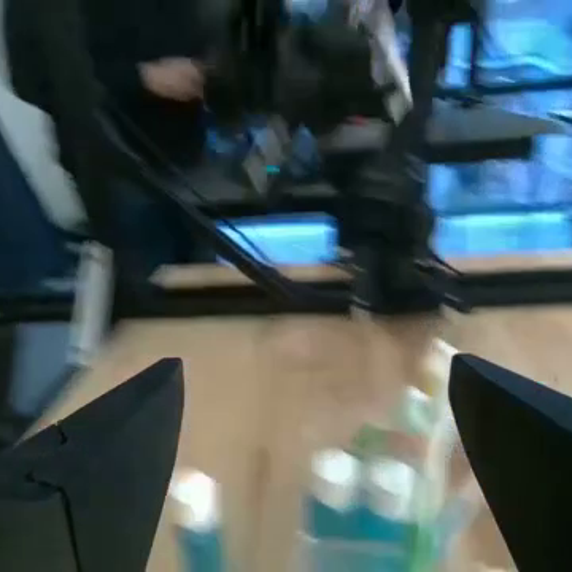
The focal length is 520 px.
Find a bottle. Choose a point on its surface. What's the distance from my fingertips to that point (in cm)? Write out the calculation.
Where the fingertips would meet: at (326, 373), depth ≈ 10.9 cm
Bottle: at (194, 486), depth ≈ 27.2 cm
Forward = object depth - fingertip depth = 27.2 - 10.9 = 16.3 cm
Right of the fingertips ≈ -5.4 cm
Down from the fingertips ≈ 8.8 cm
Distance = √(forward² + right² + down²) = √(16.3² + (-5.4)² + 8.8²) = 19.3 cm
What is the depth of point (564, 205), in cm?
307.0
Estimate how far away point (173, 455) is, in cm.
9.7
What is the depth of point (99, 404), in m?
0.080
